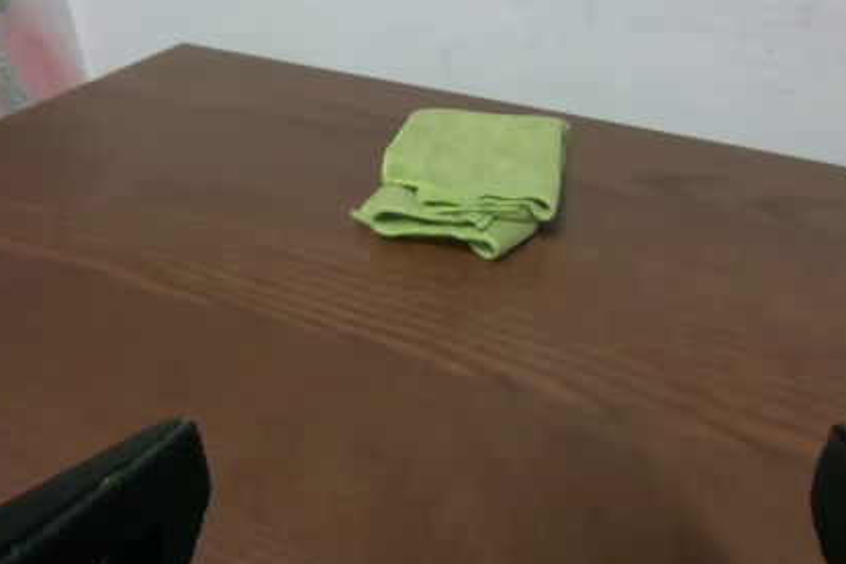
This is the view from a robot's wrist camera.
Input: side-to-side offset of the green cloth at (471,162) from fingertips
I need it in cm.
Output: 2.4 centimetres to the left
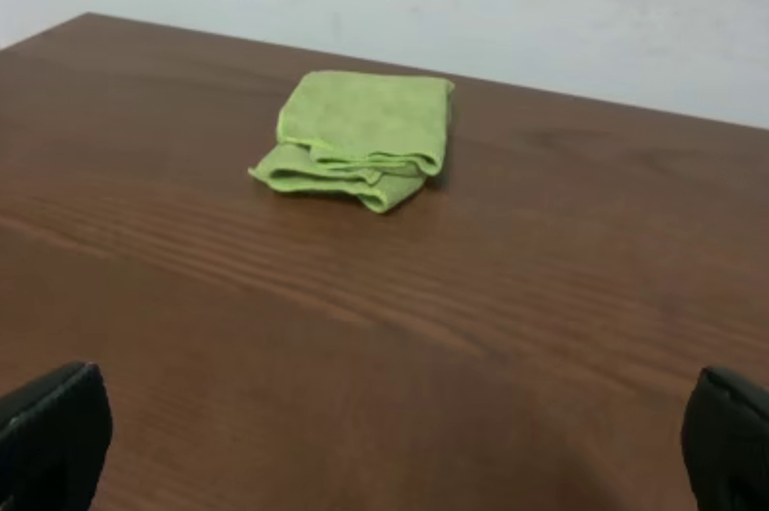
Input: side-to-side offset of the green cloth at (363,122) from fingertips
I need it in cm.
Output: 2.1 centimetres to the left
